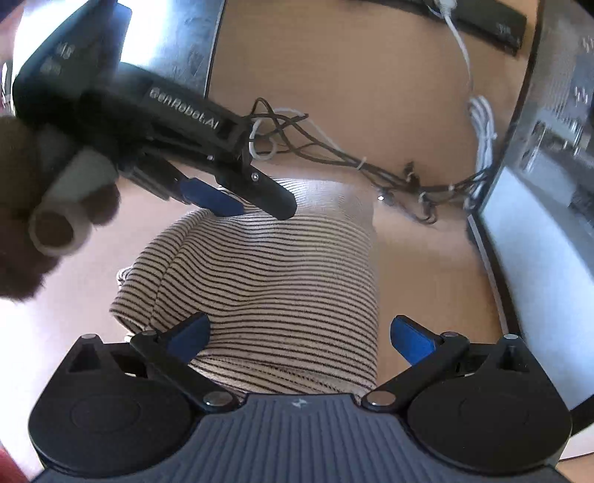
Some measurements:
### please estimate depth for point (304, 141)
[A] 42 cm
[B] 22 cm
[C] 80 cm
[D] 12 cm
A

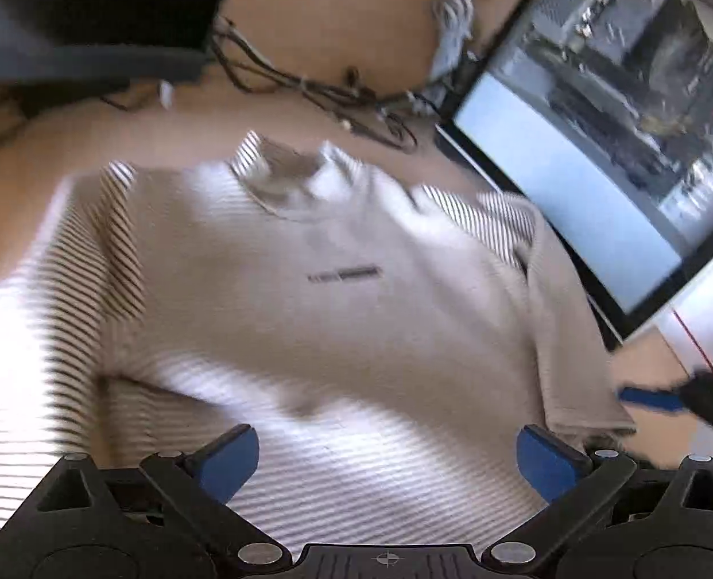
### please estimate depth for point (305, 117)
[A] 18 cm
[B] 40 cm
B

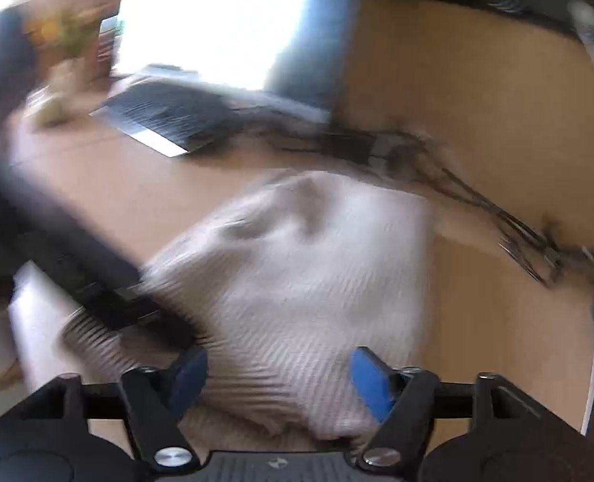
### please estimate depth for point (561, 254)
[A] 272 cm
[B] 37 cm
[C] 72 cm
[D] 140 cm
B

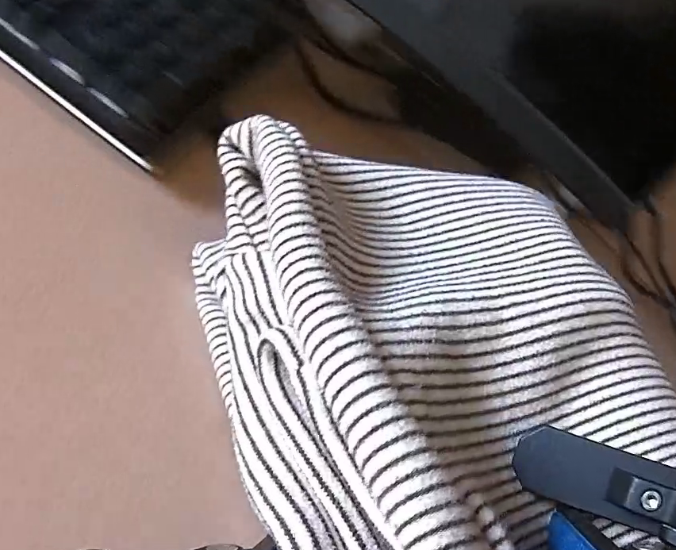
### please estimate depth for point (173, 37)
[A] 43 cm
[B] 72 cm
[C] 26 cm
C

